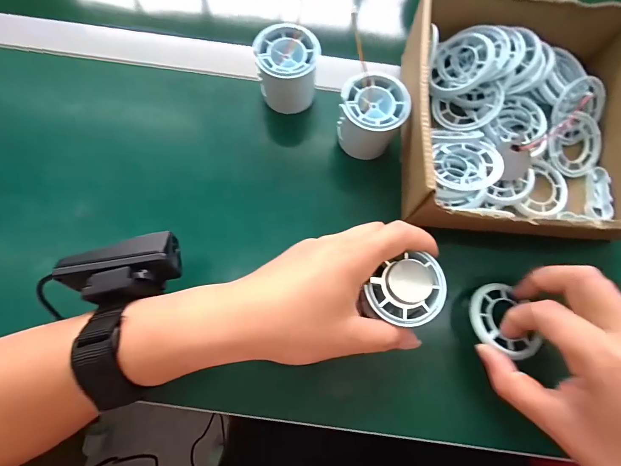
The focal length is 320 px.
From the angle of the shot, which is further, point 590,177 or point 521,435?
point 590,177

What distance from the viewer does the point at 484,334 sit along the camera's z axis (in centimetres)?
23.9

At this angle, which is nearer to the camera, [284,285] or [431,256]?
[284,285]

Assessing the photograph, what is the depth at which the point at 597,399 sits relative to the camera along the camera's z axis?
0.18m

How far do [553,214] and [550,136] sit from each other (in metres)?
0.07

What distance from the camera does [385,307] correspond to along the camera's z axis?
0.702ft

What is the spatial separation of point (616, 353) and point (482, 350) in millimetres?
75

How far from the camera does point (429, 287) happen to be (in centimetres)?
21.5

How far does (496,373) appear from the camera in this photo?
21.9 cm

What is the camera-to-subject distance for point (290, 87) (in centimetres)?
27.9

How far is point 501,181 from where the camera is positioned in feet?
0.95

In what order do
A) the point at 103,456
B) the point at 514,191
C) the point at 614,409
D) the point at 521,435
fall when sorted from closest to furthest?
the point at 614,409 < the point at 521,435 < the point at 514,191 < the point at 103,456

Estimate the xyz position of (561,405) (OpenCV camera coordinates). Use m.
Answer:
(0.149, 0.102, 0.191)

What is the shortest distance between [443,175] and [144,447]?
0.99 m

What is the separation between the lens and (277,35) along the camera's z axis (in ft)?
0.91

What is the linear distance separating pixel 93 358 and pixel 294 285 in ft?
0.37

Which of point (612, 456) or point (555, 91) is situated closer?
point (612, 456)

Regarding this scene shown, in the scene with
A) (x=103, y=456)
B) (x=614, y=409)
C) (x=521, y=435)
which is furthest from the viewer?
(x=103, y=456)

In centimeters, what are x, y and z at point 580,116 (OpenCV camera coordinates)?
(25.1, -10.8, 29.7)

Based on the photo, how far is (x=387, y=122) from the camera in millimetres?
259

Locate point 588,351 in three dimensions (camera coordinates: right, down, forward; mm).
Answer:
(158, 67, 182)

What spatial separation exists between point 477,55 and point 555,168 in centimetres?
12.4

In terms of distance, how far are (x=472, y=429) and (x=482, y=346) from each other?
61mm
